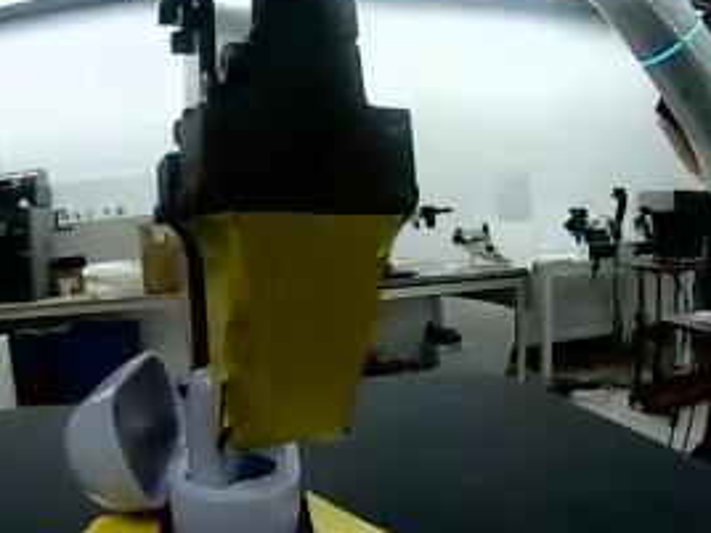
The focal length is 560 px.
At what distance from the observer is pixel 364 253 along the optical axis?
2.70 inches

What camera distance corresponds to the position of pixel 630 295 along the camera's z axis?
11.492ft

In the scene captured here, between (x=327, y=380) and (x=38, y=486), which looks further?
(x=38, y=486)

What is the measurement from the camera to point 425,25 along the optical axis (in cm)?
333.3

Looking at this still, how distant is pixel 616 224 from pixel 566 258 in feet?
1.328

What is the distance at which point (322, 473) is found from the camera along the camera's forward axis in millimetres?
441

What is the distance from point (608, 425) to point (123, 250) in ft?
8.899

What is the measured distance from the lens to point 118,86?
2.921 metres

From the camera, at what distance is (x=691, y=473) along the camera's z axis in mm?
368

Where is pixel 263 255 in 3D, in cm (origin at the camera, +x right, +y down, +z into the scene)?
(-1.0, -0.1, 6.3)

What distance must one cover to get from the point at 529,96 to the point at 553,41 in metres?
0.517

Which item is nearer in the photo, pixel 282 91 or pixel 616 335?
pixel 282 91

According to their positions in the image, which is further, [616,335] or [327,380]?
[616,335]

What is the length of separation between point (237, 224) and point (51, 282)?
9.503 feet

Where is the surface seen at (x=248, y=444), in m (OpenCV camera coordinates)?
(-0.015, 0.026, 0.077)

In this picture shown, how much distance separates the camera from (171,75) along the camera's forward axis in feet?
9.809

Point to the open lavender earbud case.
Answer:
[234, 526]

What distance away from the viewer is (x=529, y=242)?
2.785m
